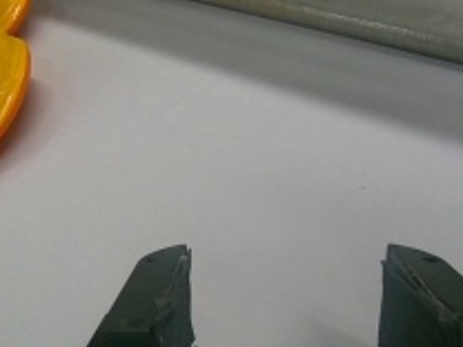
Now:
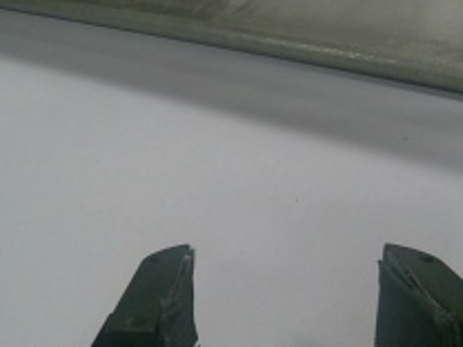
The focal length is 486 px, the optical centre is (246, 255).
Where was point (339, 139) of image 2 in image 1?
[408, 125]
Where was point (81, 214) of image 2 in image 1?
[132, 189]
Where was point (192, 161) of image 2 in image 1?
[250, 140]
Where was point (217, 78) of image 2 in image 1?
[275, 53]
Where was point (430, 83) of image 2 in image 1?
out of view
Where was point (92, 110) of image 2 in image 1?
[143, 79]
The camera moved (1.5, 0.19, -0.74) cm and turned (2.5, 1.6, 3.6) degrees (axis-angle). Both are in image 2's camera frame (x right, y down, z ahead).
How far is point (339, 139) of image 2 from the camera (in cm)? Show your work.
Match in image 1: (408, 125)
Lens distortion: small
Corrected for the turn = (408, 125) rotated by (-2.5, -1.6, -3.6) degrees = (384, 139)
Parallax in x = 384 − 339 = 45 px
Pixels from centre = 384 − 246 = 138 px
Depth = (focal length × move right − pixels from centre × move ahead) / parallax = (486 × 1.5 − 138 × (-0.74)) / 45 = (729 − (-102.12)) / 45 = 831.12 / 45 = 18.5 cm
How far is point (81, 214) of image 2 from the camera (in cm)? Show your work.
Match in image 1: (132, 189)
Lens distortion: small
Corrected for the turn = (132, 189) rotated by (-2.5, -1.6, -3.6) degrees = (115, 218)
Parallax in x = 115 − 81 = 34 px
Pixels from centre = 115 − 246 = -131 px
Depth = (focal length × move right − pixels from centre × move ahead) / parallax = (486 × 1.5 − (-131) × (-0.74)) / 34 = (729 − 96.94) / 34 = 632.06 / 34 = 18.6 cm
